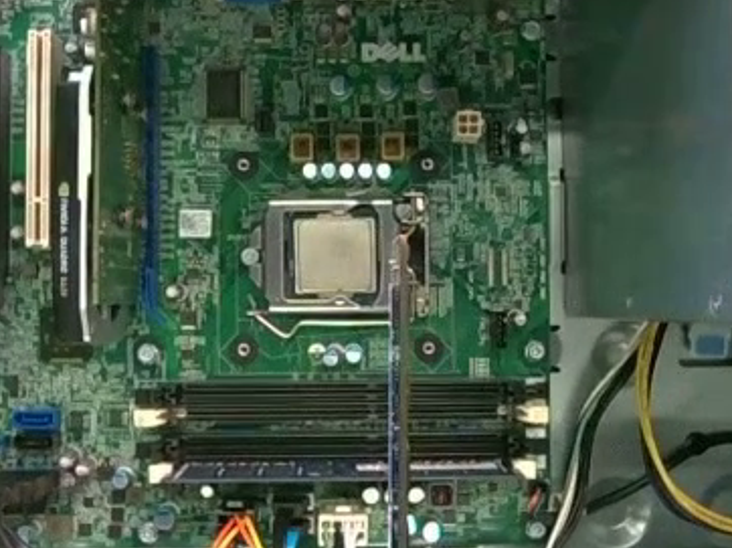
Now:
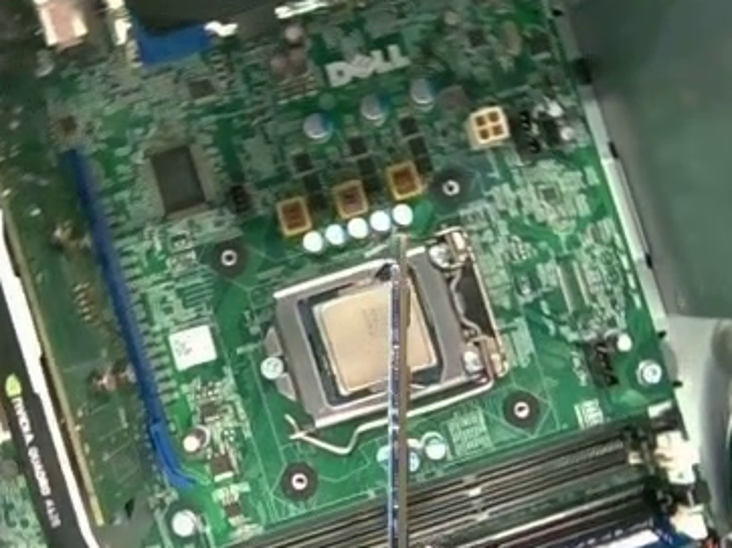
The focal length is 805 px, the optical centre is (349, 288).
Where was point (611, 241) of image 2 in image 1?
[537, 242]
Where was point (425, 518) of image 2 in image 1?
[330, 405]
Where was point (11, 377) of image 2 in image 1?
[64, 183]
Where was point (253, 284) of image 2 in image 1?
[255, 190]
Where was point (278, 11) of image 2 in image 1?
out of view
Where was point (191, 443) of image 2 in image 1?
[171, 292]
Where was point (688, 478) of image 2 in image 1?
[537, 434]
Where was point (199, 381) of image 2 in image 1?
[192, 250]
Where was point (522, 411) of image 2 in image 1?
[429, 349]
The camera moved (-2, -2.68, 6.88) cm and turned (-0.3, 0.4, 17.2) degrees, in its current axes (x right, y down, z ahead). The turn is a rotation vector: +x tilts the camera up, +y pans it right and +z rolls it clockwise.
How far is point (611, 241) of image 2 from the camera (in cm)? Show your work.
In image 1: (537, 242)
Lens distortion: small
Without the rotation = (537, 242) rotated by (0.3, -0.4, -17.2) degrees = (509, 185)
Shift in x = 509 - 611 = -102 px
Pixels from centre = 509 - 349 = 160 px
Depth = (focal length × move right - pixels from centre × move ahead) / shift = (805 × (-2) - 160 × 6.88) / (-102) = (-1610 - 1100.8) / (-102) = -2710.8 / (-102) = 26.6 cm
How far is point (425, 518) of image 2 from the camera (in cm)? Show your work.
In image 1: (330, 405)
Lens distortion: small
Without the rotation = (330, 405) rotated by (0.3, -0.4, -17.2) degrees = (359, 402)
Shift in y = 402 - 518 = -116 px
Pixels from centre = 402 - 288 = 114 px
Depth = (focal length × move down - pixels from centre × move ahead) / shift = (805 × (-2.68) - 114 × 6.88) / (-116) = (-2157.4 - 784.32) / (-116) = -2941.72 / (-116) = 25.4 cm
